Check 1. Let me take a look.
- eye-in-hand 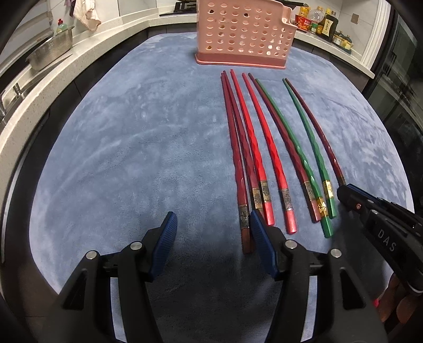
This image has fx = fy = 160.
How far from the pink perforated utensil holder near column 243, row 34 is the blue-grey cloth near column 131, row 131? distance from the blue-grey cloth near column 131, row 131 to the pink perforated utensil holder near column 243, row 34 is roughly 239 millimetres
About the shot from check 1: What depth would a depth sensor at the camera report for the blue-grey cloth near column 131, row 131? From where the picture was taken, the blue-grey cloth near column 131, row 131 is about 164 millimetres away.
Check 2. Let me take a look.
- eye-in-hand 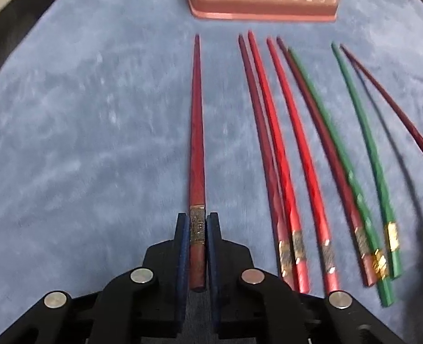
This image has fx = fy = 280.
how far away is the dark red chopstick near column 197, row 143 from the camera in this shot The distance between the lens and the dark red chopstick near column 197, row 143 is 194 millimetres.
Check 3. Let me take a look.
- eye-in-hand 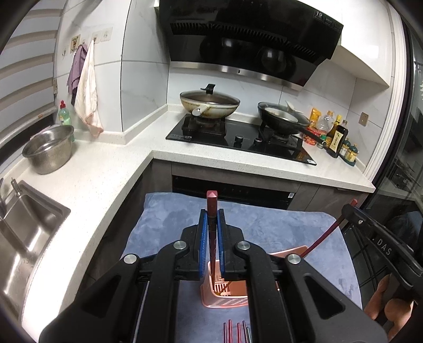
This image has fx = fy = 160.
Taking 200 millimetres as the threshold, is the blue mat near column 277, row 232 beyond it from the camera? Yes
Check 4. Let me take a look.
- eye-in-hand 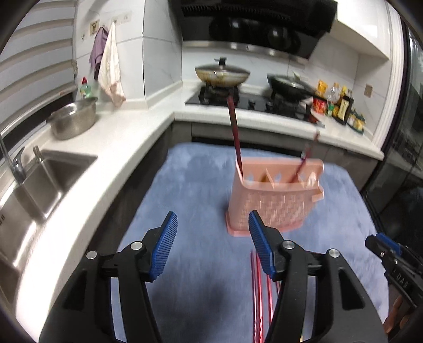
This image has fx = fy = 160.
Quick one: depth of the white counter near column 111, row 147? Along the camera's viewing axis, the white counter near column 111, row 147 is 428 millimetres out.
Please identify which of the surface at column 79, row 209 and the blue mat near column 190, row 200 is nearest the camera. Depth-wise, of the surface at column 79, row 209 and the blue mat near column 190, row 200, the nearer is the surface at column 79, row 209.
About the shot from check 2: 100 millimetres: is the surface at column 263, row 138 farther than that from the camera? Yes
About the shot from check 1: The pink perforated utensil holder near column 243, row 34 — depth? Looking through the camera, the pink perforated utensil holder near column 243, row 34 is about 200 millimetres away.
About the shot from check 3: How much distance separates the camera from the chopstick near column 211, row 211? The distance between the lens and the chopstick near column 211, row 211 is 117 millimetres.
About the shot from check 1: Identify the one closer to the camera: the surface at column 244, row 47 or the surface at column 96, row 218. Of the surface at column 244, row 47 and the surface at column 96, row 218, the camera is closer to the surface at column 96, row 218.
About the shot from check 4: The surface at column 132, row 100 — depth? The camera is separated from the surface at column 132, row 100 by 653 millimetres.
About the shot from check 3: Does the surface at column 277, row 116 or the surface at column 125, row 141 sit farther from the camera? Between the surface at column 277, row 116 and the surface at column 125, row 141, the greater distance from the camera belongs to the surface at column 277, row 116.
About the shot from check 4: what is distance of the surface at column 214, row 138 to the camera In camera coordinates, the surface at column 214, row 138 has a depth of 751 millimetres.
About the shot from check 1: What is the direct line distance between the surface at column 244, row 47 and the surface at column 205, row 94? The segment joining the surface at column 244, row 47 and the surface at column 205, row 94 has a length of 136 millimetres.
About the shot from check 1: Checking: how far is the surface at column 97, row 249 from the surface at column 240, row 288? Measured in 3D, the distance from the surface at column 97, row 249 to the surface at column 240, row 288 is 122 millimetres.
